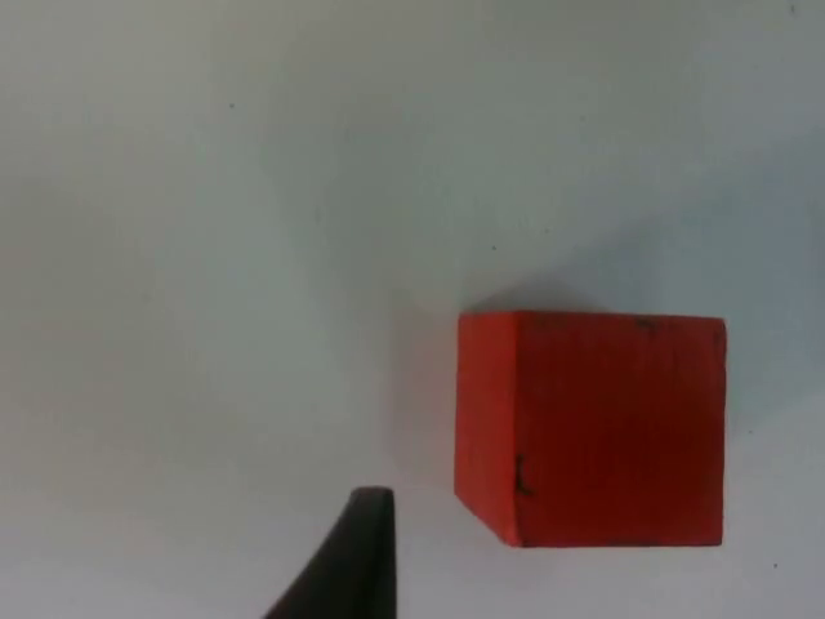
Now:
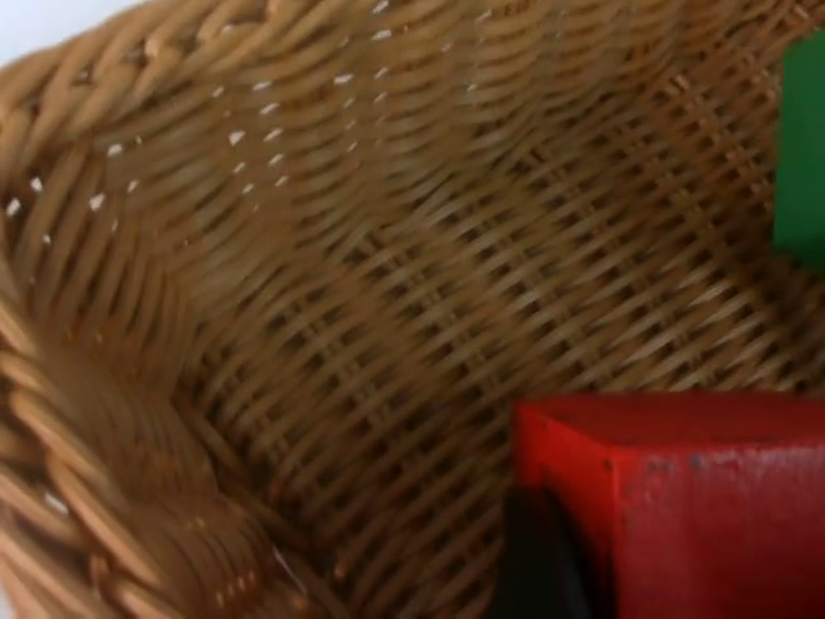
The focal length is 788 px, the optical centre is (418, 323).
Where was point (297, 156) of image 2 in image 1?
out of view
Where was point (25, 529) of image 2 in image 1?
out of view
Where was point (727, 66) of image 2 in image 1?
out of view
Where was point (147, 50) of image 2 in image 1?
out of view
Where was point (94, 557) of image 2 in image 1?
out of view
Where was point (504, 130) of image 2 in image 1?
out of view
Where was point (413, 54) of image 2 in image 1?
out of view
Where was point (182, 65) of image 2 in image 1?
out of view
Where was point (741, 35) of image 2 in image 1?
out of view
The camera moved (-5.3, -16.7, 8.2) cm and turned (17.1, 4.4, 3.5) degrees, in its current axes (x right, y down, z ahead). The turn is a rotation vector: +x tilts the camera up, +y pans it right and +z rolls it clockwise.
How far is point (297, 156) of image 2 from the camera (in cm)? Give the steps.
In image 1: out of view, so can't triangulate
Depth ≈ 14.6 cm
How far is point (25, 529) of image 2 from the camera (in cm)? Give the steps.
In image 1: out of view, so can't triangulate
Depth ≈ 9.1 cm
